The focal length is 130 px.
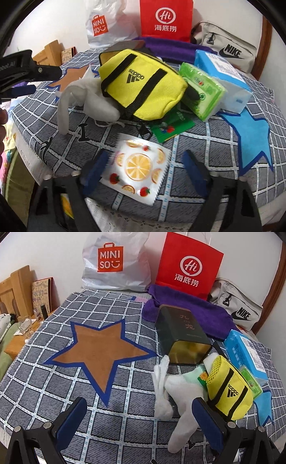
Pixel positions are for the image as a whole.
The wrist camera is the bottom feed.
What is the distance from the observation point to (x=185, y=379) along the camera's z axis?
18.4cm

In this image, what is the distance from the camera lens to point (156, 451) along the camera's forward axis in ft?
0.39

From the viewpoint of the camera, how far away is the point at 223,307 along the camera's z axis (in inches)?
17.94

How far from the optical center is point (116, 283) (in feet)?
1.26

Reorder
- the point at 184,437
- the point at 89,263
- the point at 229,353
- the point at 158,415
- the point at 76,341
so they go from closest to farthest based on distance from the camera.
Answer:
the point at 184,437
the point at 158,415
the point at 76,341
the point at 229,353
the point at 89,263

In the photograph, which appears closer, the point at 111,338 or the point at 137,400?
the point at 137,400

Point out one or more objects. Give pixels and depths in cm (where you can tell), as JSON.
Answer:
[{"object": "red paper bag", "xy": [189, 264], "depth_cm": 37.1}, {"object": "checked bed cover", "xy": [39, 376], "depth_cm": 14.9}, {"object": "grey Nike bag", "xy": [238, 310], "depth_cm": 43.7}, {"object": "wooden nightstand", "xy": [17, 341]}, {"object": "dark tin", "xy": [182, 335], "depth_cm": 19.4}, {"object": "yellow pouch", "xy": [229, 396], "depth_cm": 14.7}]

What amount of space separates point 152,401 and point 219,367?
109 millimetres

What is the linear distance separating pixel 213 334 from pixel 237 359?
0.10 meters

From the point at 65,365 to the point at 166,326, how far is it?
189mm

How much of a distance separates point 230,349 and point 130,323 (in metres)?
0.28

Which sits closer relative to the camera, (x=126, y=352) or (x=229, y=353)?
(x=126, y=352)

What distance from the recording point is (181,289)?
1.480ft

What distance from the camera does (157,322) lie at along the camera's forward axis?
0.28 metres

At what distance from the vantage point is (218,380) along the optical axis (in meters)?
0.14

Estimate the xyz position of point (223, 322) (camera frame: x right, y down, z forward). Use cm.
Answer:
(32.2, -11.3, 42.2)

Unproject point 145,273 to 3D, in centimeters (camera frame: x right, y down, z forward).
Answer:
(0.9, -27.0, 39.2)

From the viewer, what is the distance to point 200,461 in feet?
0.36
